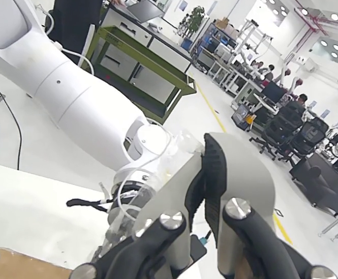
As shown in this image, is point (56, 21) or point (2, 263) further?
point (56, 21)

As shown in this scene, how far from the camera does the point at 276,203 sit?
2.68m

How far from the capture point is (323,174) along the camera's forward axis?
132.19 inches

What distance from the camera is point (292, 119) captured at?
12.841 feet

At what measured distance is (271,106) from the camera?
4362 millimetres

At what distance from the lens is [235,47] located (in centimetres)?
576.4

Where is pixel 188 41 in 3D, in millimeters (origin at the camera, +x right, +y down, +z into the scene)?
(397, -2286, 5863)

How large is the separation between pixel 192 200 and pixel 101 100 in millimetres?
321

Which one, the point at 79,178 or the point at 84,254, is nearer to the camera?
the point at 84,254

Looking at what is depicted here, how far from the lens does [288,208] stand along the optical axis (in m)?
2.73

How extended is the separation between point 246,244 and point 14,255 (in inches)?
14.15

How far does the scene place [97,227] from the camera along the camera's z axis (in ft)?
2.01

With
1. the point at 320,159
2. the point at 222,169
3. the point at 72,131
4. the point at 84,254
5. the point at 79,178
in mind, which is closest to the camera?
the point at 222,169

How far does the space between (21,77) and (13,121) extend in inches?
57.89

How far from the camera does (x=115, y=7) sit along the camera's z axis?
66.74 inches

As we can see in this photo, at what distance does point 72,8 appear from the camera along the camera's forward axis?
5.460 feet

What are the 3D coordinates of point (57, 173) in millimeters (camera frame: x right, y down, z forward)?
(-639, 197, 1482)

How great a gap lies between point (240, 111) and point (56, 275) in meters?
4.50

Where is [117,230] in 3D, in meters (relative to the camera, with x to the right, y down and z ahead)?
(-0.064, 0.108, 0.293)

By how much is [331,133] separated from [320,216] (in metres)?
1.67

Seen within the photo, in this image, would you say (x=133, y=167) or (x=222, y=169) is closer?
(x=222, y=169)

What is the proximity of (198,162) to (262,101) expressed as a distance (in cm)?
452.4

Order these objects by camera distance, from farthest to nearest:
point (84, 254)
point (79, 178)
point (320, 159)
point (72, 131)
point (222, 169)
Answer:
point (320, 159) > point (79, 178) > point (84, 254) > point (72, 131) > point (222, 169)
